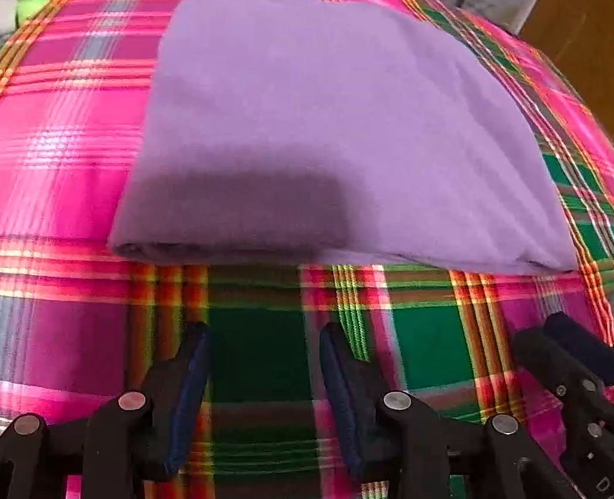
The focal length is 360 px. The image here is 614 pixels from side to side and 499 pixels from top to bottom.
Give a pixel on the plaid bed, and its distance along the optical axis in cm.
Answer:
(35, 185), 13.5 cm

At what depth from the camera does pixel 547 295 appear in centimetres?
18.5

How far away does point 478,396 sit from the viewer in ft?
0.465

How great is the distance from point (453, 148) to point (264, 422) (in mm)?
152

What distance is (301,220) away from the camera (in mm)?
122

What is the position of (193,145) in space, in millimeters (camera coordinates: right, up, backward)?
(-40, 37, -121)

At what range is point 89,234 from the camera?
132mm

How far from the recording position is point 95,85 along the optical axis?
176 millimetres

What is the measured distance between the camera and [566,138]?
31.9 cm

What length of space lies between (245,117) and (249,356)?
0.298ft

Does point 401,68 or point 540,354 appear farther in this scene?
point 401,68

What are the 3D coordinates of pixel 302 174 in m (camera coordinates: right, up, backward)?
(-0.001, 0.027, -0.130)

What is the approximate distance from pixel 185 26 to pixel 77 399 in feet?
0.601

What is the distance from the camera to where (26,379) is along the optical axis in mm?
97

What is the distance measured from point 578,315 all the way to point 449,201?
138 mm

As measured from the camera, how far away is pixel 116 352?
11.4 centimetres

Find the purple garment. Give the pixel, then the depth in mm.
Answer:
(330,115), 150 mm

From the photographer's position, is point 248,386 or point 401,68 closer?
point 248,386

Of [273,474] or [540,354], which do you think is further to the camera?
[540,354]
